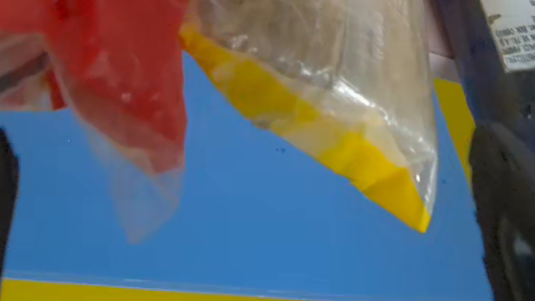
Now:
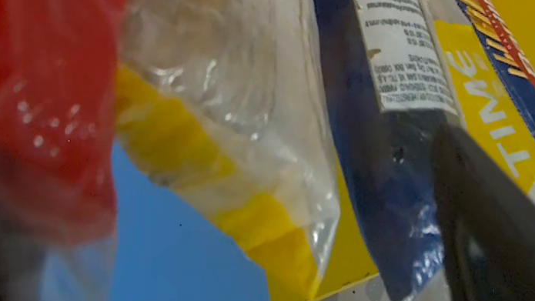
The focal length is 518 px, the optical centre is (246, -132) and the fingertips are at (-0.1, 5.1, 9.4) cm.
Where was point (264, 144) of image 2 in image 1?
[338, 93]
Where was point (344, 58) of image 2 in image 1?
[468, 25]
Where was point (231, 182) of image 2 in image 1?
[318, 126]
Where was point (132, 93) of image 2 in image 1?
[214, 56]
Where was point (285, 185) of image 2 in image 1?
[371, 129]
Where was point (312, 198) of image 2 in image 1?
[402, 141]
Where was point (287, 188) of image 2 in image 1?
[374, 132]
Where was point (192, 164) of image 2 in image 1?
[278, 110]
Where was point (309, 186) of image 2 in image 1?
[394, 130]
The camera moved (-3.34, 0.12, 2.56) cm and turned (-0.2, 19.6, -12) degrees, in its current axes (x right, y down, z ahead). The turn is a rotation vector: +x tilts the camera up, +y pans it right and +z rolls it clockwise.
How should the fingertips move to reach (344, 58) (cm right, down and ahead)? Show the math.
In image 1: (468, 25)
Lens distortion: small
With the camera's turn undone = (468, 25) rotated by (0.2, -19.6, 12) degrees = (246, 34)
Disparity in x = 246 − 344 = -98 px
Pixels from centre = 246 − 246 = 0 px
Depth = (focal length × move right − pixels from centre × move ahead) ÷ disparity = (518 × (-3.34) − 0 × 2.56) ÷ (-98) = (-1730.12 − 0) ÷ (-98) = -1730.12 ÷ (-98) = 17.7 cm
Right of the camera ≈ 3.4 cm
Down from the camera ≈ 6.1 cm
Offset = (right, down, depth) − fingertips = (3.4, 6.1, 17.7) − (-0.1, 5.1, 9.4) = (3.5, 1.0, 8.3) cm
Between the fingers? no
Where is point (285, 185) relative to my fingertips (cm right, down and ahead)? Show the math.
In image 1: (371, 129)
Lens distortion: small
With the camera's turn undone = (371, 129) rotated by (0.2, -19.6, 12) degrees = (136, 127)
Disparity in x = 136 − 285 = -149 px
Pixels from centre = 136 − 246 = -110 px
Depth = (focal length × move right − pixels from centre × move ahead) ÷ disparity = (518 × (-3.34) − (-110) × 2.56) ÷ (-149) = (-1730.12 − (-281.6)) ÷ (-149) = -1448.52 ÷ (-149) = 9.7 cm
Right of the camera ≈ 0.8 cm
Down from the camera ≈ 5.6 cm
Offset = (right, down, depth) − fingertips = (0.8, 5.6, 9.7) − (-0.1, 5.1, 9.4) = (0.9, 0.5, 0.3) cm
Between the fingers? yes
